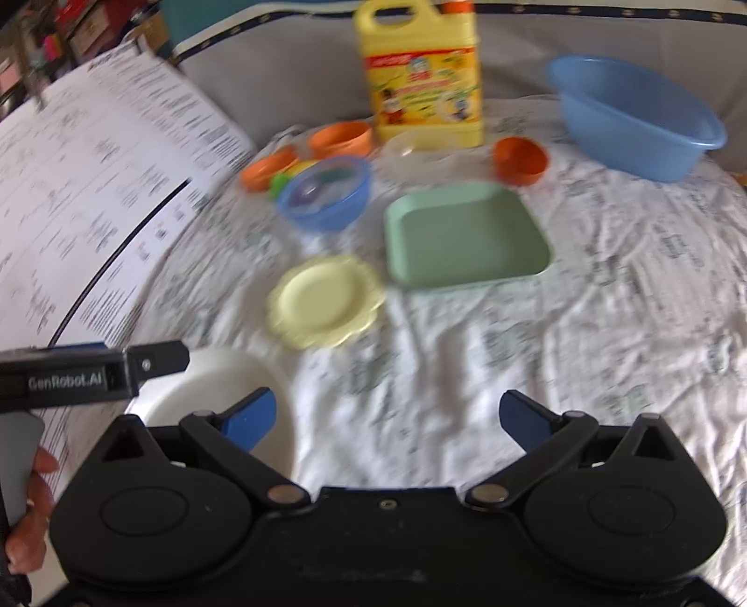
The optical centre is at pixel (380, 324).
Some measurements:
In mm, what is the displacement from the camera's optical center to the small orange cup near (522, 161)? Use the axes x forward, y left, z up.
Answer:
361, -159, 173
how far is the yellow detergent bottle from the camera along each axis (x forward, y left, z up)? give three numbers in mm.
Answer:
351, -42, 305
